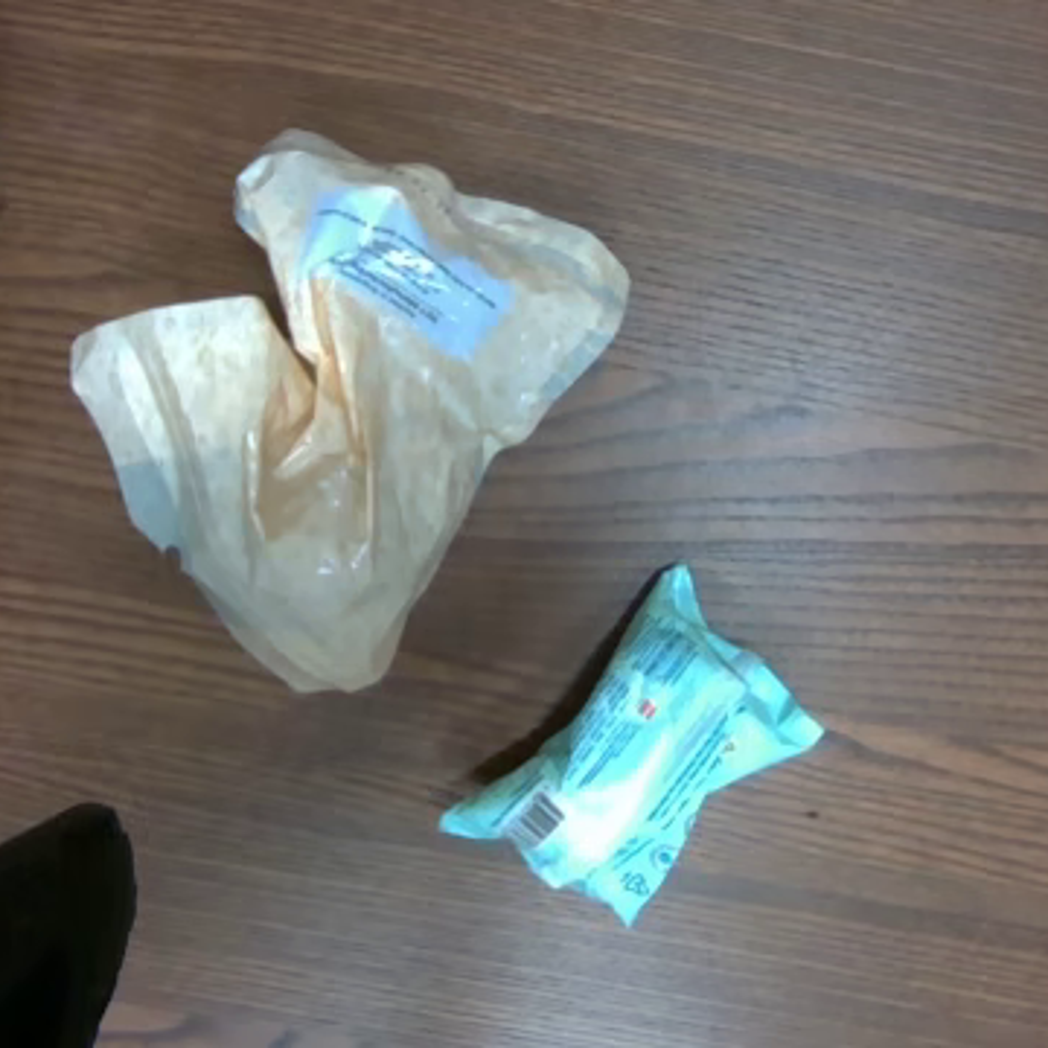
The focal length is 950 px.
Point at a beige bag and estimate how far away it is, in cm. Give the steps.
Position in the image: (301, 455)
Edge pixels: (188, 569), (450, 184)
Size in the image = √((450 - 188)² + (569 - 184)²) = 466 px
Actual size ≈ 15.9 cm
Depth = focal length · actual size / size in the image = 950 · 15.9 / 466 = 32.4 cm
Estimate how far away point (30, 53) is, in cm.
34.8
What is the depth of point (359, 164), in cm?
32.0
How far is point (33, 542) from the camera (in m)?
0.360
